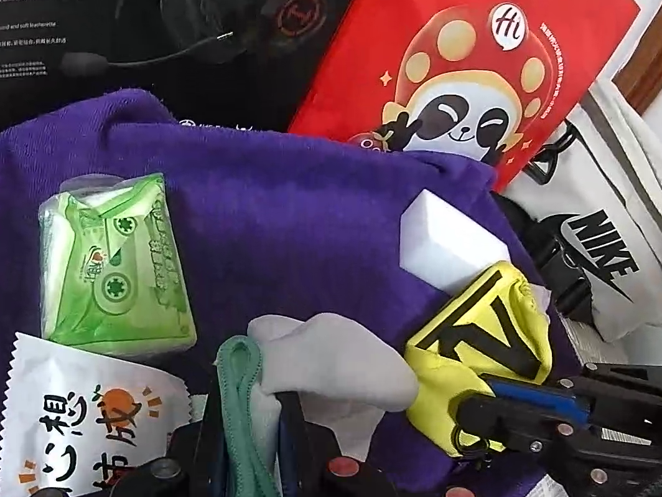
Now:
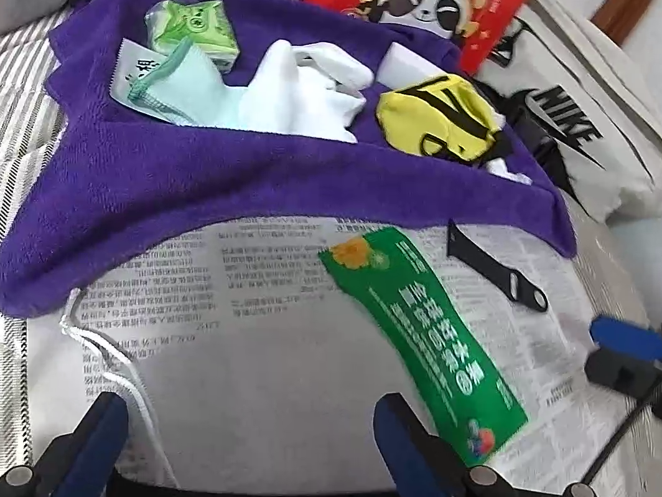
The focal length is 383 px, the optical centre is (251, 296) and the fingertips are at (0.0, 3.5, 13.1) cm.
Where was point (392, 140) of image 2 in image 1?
[417, 421]
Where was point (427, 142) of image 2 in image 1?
[462, 434]
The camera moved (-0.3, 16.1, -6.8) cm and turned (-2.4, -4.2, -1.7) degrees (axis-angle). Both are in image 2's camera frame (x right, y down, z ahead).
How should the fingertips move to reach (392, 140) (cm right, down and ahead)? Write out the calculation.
Match in image 1: (417, 421)
Lens distortion: too large to triangulate
Depth by eye ≈ 22.5 cm
Right of the camera ≈ 9.3 cm
Down from the camera ≈ -10.3 cm
Offset = (right, down, depth) - fingertips = (9.3, -10.3, 22.5) - (0.0, 3.5, 13.1) = (9.3, -13.8, 9.4) cm
Is that point where the fingertips would close? no
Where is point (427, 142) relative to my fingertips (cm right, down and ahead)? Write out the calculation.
Match in image 1: (462, 434)
Lens distortion: too large to triangulate
Depth by eye ≈ 20.9 cm
Right of the camera ≈ 11.1 cm
Down from the camera ≈ -9.7 cm
Offset = (right, down, depth) - fingertips = (11.1, -9.7, 20.9) - (0.0, 3.5, 13.1) = (11.1, -13.2, 7.8) cm
Is that point where the fingertips would close? no
